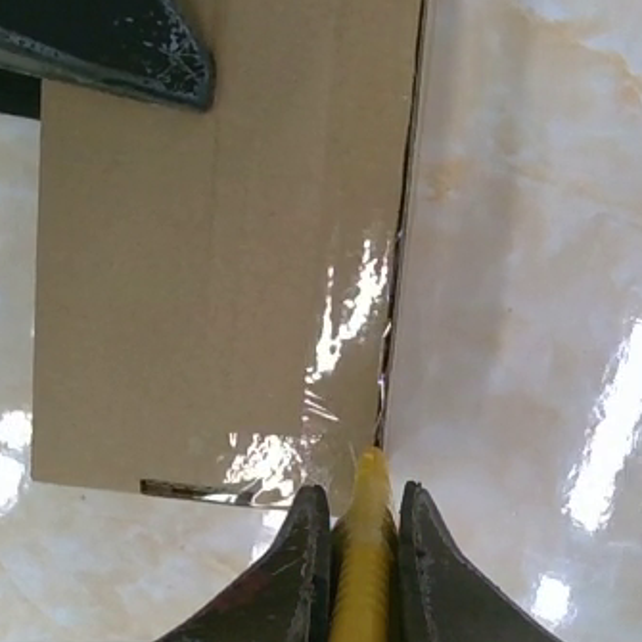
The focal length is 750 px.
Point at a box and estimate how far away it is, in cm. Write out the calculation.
Pixel: (229, 221)
Endpoints: (38, 189), (395, 225)
Apparent size = √((395 - 38)² + (225 - 189)²) = 359 px
True size ≈ 9.0 cm
Depth = focal length × true size / apparent size = 750 × 9.0 / 359 = 18.8 cm
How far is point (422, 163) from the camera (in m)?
0.230
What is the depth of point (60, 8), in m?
0.150
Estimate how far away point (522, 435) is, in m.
0.243
